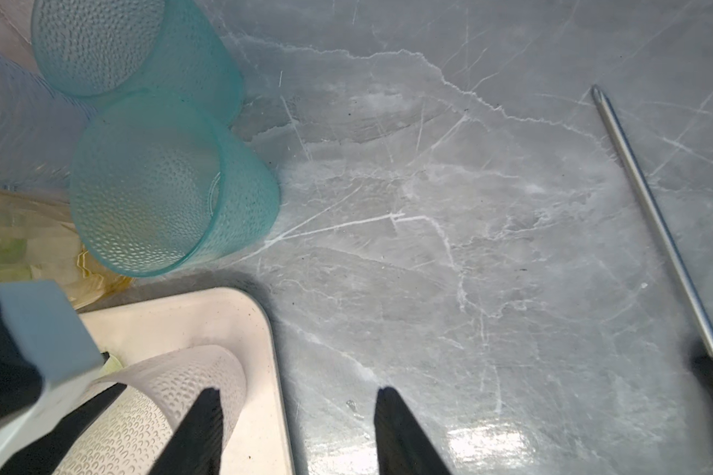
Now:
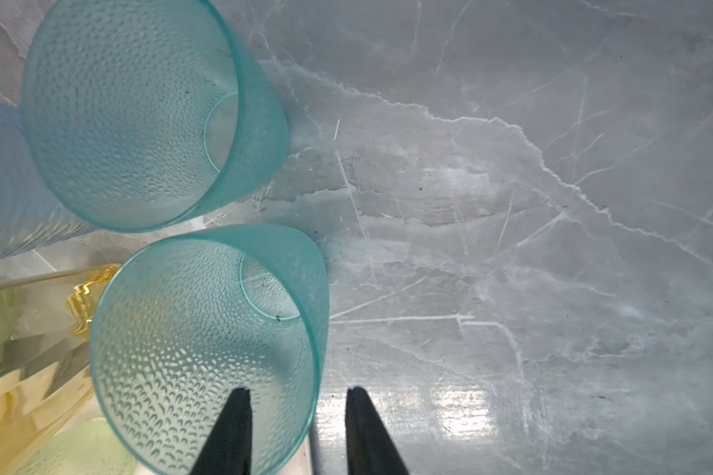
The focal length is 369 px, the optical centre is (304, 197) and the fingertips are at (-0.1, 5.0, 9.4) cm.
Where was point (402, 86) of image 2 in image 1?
[328, 38]
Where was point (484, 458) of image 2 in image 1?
[429, 343]
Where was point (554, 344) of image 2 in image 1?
[475, 227]
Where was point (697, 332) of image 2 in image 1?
[594, 197]
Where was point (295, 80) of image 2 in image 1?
[246, 47]
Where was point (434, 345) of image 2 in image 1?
[374, 244]
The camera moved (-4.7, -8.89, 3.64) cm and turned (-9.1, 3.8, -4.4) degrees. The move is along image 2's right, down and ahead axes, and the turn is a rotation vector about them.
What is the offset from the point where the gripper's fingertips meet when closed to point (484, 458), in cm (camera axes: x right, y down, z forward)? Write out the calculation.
Same point in image 1: (429, 343)
Lens distortion: small
Corrected for the turn = (429, 343) rotated by (9.1, -3.8, 4.4) degrees = (388, 284)
Shift in y = 284 - 458 = -174 px
Pixels from centre = 284 - 197 = 87 px
Depth = (focal length * move down - pixels from centre * move ahead) / shift = (369 * (-8.89) - 87 * 3.64) / (-174) = (-3280.41 - 316.68) / (-174) = -3597.09 / (-174) = 20.7 cm
Right of the camera ~ 10.2 cm
Down from the camera ~ 13.8 cm
From the fingertips = (right, down, depth) - fingertips = (10.2, 13.8, 20.7) - (-0.1, 5.0, 9.4) = (10.3, 8.8, 11.3) cm
Between the fingers? no
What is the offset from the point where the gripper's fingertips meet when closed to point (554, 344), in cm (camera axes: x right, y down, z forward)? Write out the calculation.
Same point in image 1: (475, 227)
Lens distortion: small
Corrected for the turn = (475, 227) rotated by (9.1, -3.8, 4.4) degrees = (445, 180)
Shift in y = 180 - 344 = -164 px
Pixels from centre = 180 - 197 = -17 px
Depth = (focal length * move down - pixels from centre * move ahead) / shift = (369 * (-8.89) - (-17) * 3.64) / (-164) = (-3280.41 - (-61.88)) / (-164) = -3218.53 / (-164) = 19.6 cm
Right of the camera ~ 13.3 cm
Down from the camera ~ 7.4 cm
From the fingertips = (right, down, depth) - fingertips = (13.3, 7.4, 19.6) - (-0.1, 5.0, 9.4) = (13.4, 2.4, 10.2) cm
Between the fingers? no
